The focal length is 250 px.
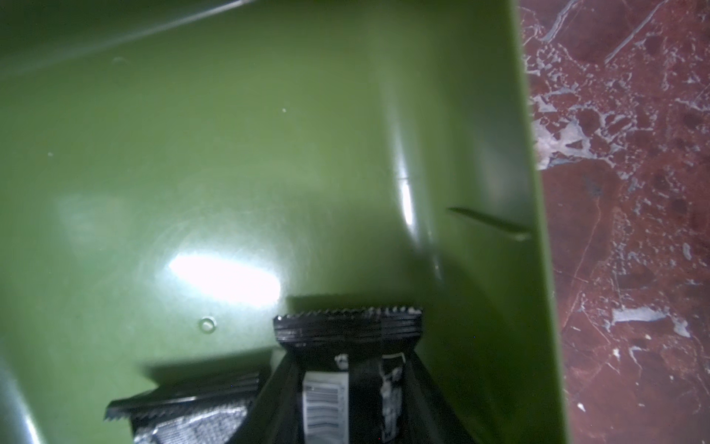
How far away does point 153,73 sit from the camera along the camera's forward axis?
0.274 ft

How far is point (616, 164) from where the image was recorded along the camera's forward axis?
0.542 ft

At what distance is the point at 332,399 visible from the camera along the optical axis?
7.7cm

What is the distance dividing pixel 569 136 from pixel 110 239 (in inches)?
10.10

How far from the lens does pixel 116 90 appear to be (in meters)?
0.085

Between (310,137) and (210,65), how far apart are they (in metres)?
0.039

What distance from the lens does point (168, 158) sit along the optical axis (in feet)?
0.294

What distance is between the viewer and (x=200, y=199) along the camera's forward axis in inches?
3.63

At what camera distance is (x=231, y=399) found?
8.8cm

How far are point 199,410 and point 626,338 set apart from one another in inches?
9.73

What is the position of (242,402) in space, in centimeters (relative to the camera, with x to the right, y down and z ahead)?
(-3.7, 6.0, 8.7)

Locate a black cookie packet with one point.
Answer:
[348, 327]

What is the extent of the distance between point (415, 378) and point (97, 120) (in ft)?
0.438

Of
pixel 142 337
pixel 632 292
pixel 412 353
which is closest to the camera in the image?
pixel 412 353

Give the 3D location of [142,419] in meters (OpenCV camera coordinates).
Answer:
(-0.072, 0.065, 0.087)

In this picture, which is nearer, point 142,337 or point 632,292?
point 142,337

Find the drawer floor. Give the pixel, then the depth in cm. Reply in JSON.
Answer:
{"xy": [230, 173], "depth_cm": 9.0}

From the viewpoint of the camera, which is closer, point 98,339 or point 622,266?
point 98,339

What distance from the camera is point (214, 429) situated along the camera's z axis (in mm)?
88
